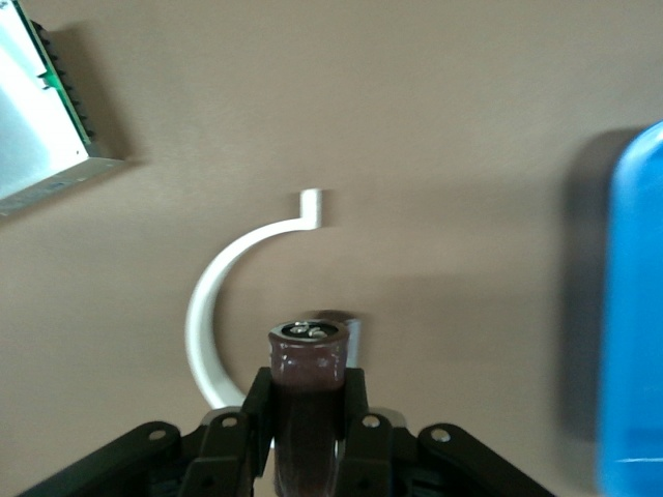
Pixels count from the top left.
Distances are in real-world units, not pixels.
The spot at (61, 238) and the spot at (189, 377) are 13.7cm apart.
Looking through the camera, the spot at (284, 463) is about 14.4cm away.
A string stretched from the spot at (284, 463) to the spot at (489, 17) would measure 27.3cm.
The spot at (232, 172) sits 27.4cm from the camera.
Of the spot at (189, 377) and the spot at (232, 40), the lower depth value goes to the spot at (232, 40).
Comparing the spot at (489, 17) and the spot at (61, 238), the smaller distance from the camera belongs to the spot at (489, 17).
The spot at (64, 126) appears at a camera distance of 23.5cm.
